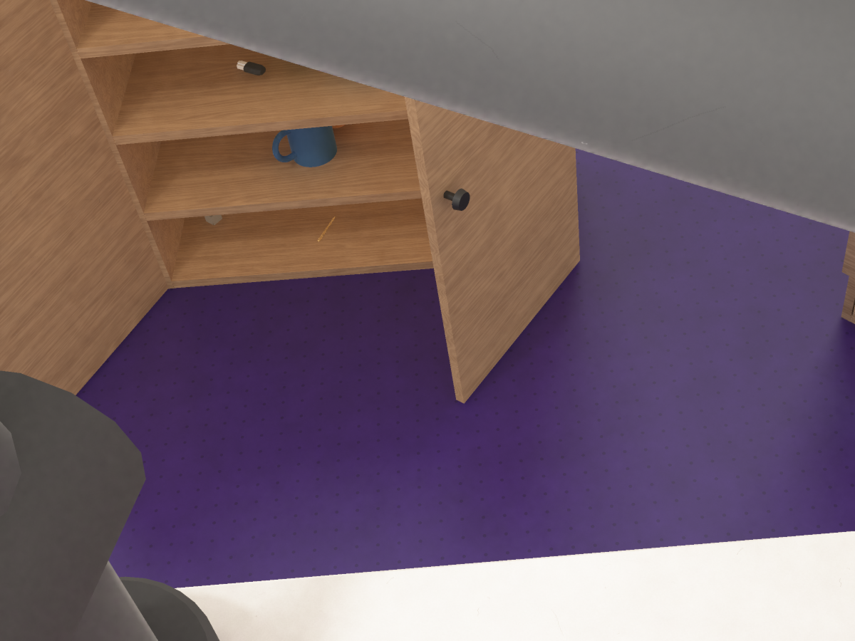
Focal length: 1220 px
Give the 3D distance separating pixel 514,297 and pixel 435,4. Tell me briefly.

distance from pixel 514,297 to pixel 435,4 is roughly 1.62 metres

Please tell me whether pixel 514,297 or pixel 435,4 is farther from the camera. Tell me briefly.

Of pixel 514,297 and pixel 435,4, the one farther from the camera is pixel 514,297.

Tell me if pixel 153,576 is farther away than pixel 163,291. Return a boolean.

false

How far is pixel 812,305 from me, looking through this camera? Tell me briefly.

Pixel 812,305 has a depth from the camera of 1.82 metres.

